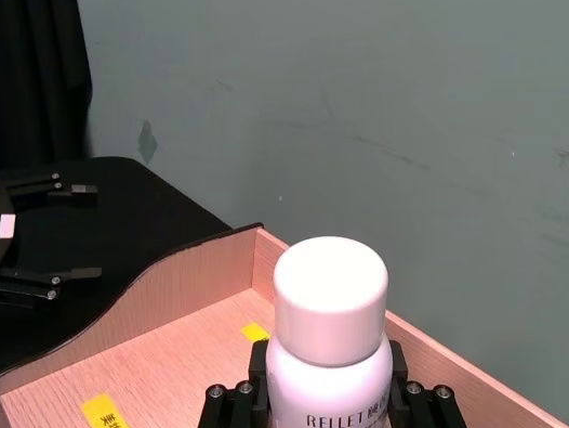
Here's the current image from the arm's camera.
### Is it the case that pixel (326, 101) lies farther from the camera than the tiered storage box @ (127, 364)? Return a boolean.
True

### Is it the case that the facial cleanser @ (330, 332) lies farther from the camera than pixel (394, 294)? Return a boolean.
False

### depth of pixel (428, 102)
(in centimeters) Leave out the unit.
34.4

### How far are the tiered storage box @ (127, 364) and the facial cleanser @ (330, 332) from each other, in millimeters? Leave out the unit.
186

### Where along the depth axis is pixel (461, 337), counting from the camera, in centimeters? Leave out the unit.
37.1

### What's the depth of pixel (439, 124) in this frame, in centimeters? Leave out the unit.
34.1

